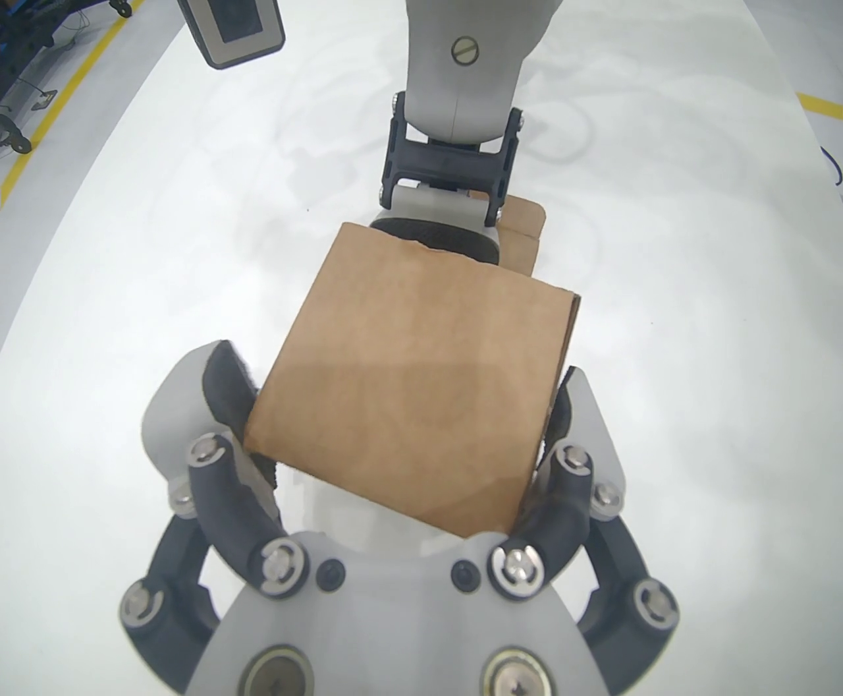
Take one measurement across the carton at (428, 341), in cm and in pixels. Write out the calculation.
Real size ≈ 8.2 cm
Opposite edges: (308, 293), (555, 393)
Size in pixels = √((555 − 308)² + (393 − 293)²) = 266 px
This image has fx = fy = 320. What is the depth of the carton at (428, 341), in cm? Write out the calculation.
Depth = focal length × real size ÷ size in pixels = 320 × 8.2 ÷ 266 = 9.9 cm
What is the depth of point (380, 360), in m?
0.09
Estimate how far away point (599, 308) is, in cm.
17.9
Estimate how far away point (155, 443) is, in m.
0.07
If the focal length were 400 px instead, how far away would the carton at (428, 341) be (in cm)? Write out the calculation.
Depth = focal length × real size ÷ size in pixels = 400 × 8.2 ÷ 266 = 12.3 cm
